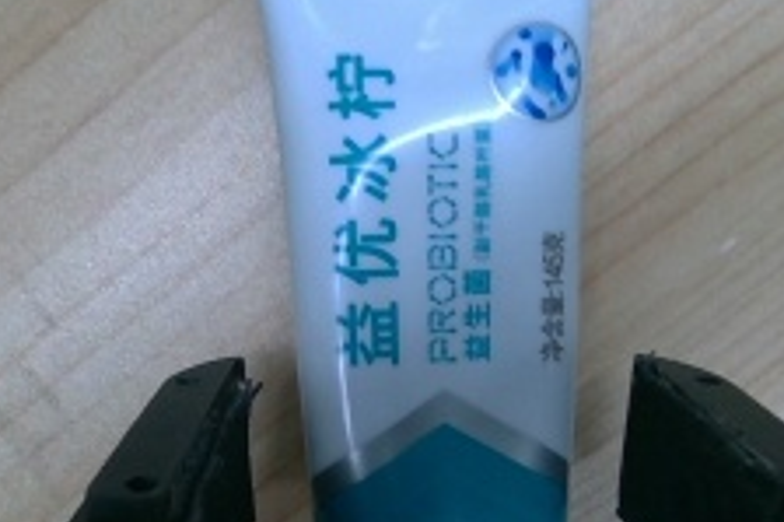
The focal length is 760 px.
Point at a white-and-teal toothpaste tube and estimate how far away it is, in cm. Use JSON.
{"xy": [425, 40], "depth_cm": 9.3}
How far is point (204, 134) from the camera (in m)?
0.11
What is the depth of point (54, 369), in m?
0.12
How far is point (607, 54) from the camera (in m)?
0.11
